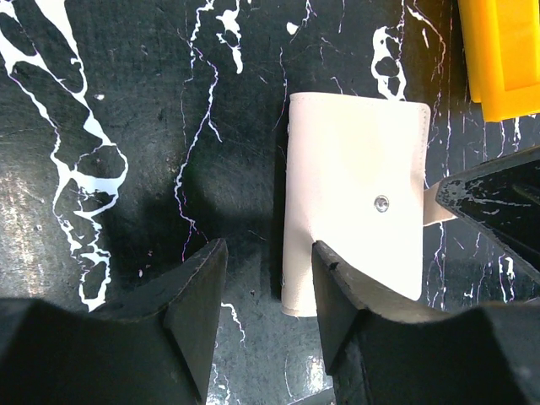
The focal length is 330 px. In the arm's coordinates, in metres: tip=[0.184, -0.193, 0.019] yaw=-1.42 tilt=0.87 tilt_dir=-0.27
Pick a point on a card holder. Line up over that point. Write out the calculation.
Card holder: at (354, 193)
Where the gripper would land: (256, 243)
Gap right in the image ≈ 0.041 m
Gap up in the image ≈ 0.025 m
Image right, in the arm's axes = (cos(yaw), sin(yaw)) = (cos(-1.42), sin(-1.42)) = (0.150, -0.989)
Image up, in the arm's axes = (-sin(yaw), cos(yaw)) = (0.989, 0.150)
Move = gap right × image right + gap up × image up = 0.041 × (0.150, -0.989) + 0.025 × (0.989, 0.150) = (0.031, -0.037) m
New position = tip + move = (0.184, -0.193) + (0.031, -0.037) = (0.215, -0.230) m
Length of the move = √(0.031² + (-0.037)²) = 0.048 m
Lined up before the move (within 0.02 m)? 0.048 ≥ 0.02, so no
